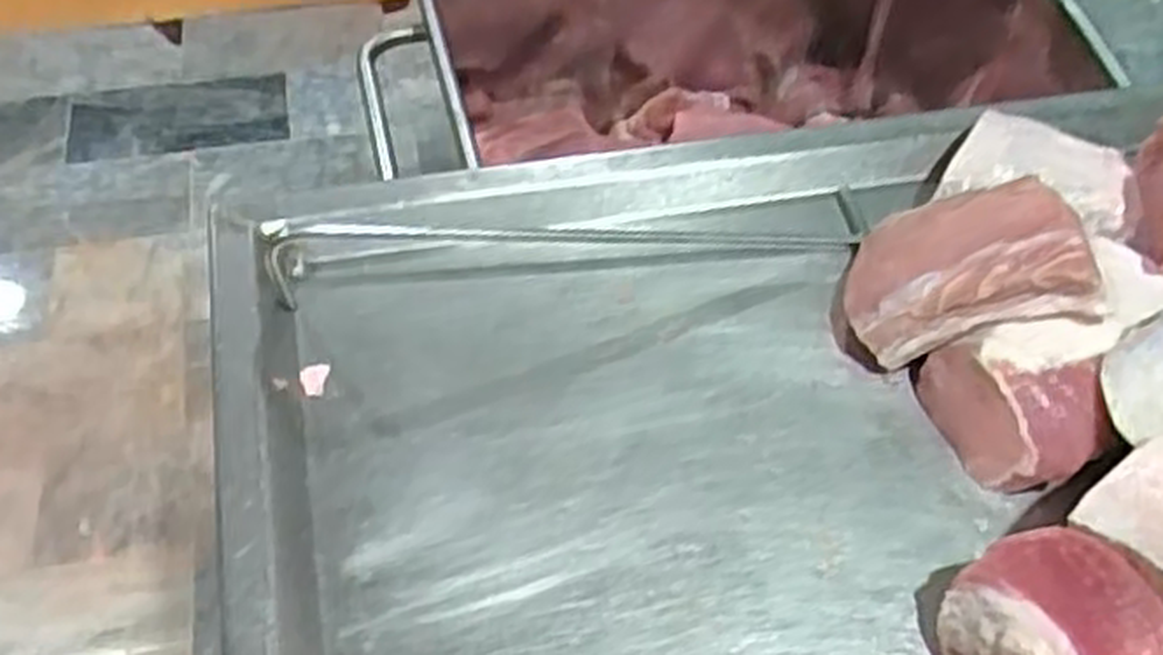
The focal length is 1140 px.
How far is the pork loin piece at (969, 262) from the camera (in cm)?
73.2
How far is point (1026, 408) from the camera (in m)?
0.663
